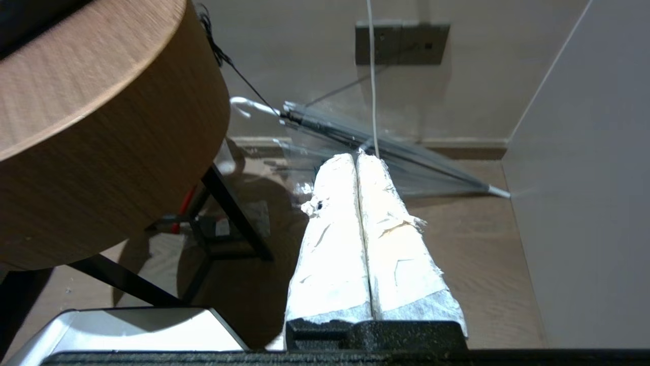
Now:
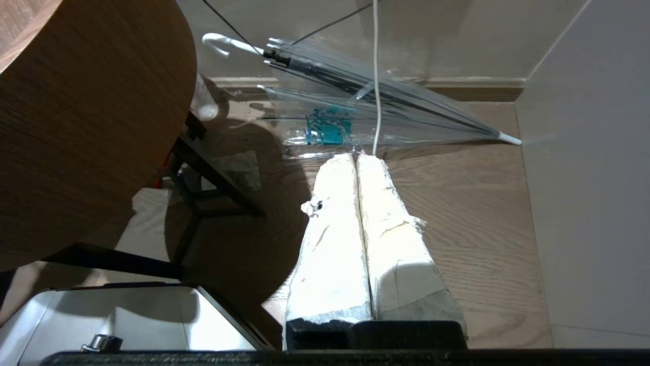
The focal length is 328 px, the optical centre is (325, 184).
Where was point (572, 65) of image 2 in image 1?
[542, 125]
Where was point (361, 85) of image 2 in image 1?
[363, 141]
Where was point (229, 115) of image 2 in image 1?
[245, 170]
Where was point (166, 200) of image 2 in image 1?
[182, 244]
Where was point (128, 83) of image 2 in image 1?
[185, 114]
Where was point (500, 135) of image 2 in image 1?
[490, 188]
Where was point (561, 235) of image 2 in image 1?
[554, 276]
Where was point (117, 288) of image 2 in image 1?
[135, 309]
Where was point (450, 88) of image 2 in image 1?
[441, 147]
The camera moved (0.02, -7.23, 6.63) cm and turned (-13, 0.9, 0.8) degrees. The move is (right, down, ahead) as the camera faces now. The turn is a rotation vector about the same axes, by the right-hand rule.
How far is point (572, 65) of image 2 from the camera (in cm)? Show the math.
Same point in image 1: (542, 125)
Lens distortion: small
With the camera's turn undone = (542, 125) rotated by (13, -0.9, -0.8) degrees = (548, 41)
Shift in x = 548 - 572 = -24 px
Pixels from centre = 548 - 325 = 223 px
Depth = (focal length * move right - pixels from centre * move ahead) / shift = (328 * 0.02 - 223 * 6.63) / (-24) = (6.56 - 1478.49) / (-24) = -1471.93 / (-24) = 61.3 cm
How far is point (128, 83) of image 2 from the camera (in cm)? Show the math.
Same point in image 1: (185, 114)
Lens distortion: small
With the camera's turn undone = (185, 114) rotated by (13, -0.9, -0.8) degrees = (166, 32)
Shift in y = 32 - 83 = -51 px
Pixels from centre = 32 - 184 = -152 px
Depth = (focal length * move down - pixels from centre * move ahead) / shift = (328 * (-7.23) - (-152) * 6.63) / (-51) = (-2371.44 - (-1007.76)) / (-51) = -1363.68 / (-51) = 26.7 cm
